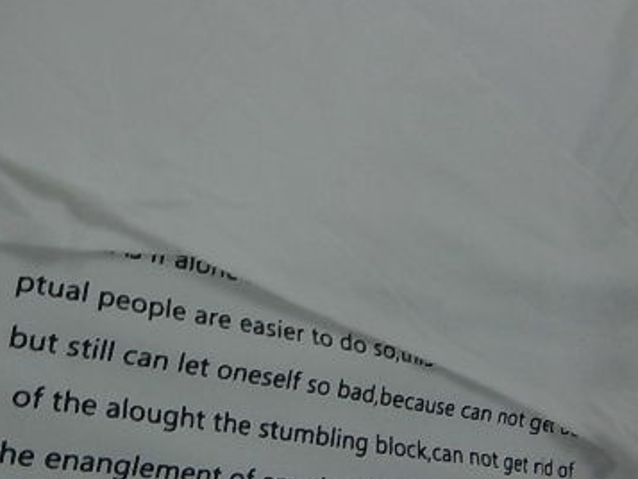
Q1. As seen in the photo, which lies farther from the camera: the spot at pixel 370,235 or the spot at pixel 31,270? Format: JSON
A1. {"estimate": "spot at pixel 370,235"}

Q2. Roughly how far is the spot at pixel 370,235 from the spot at pixel 140,292 in the actual scene (cm)? Format: JSON
A2. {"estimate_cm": 12.0}

Q3. Now determine: the spot at pixel 451,84 or the spot at pixel 31,204, which is farther from the camera? Format: JSON
A3. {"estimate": "spot at pixel 451,84"}

Q4. How far is the spot at pixel 451,84 from the spot at pixel 31,270 (cm)? Format: JSON
A4. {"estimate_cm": 24.0}

